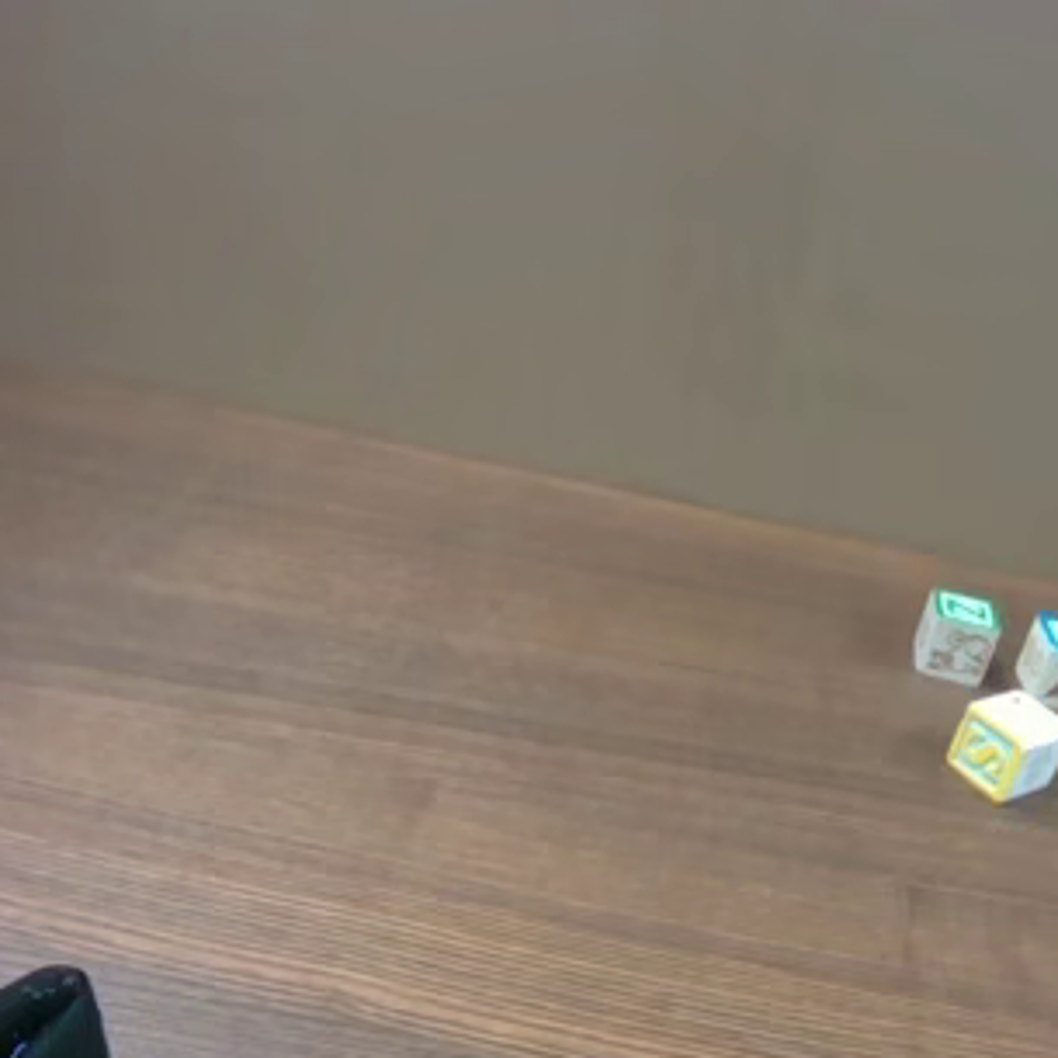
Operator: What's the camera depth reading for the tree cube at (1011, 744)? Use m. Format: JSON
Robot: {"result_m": 0.426}
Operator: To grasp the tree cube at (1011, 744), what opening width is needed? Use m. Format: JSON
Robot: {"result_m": 0.041}
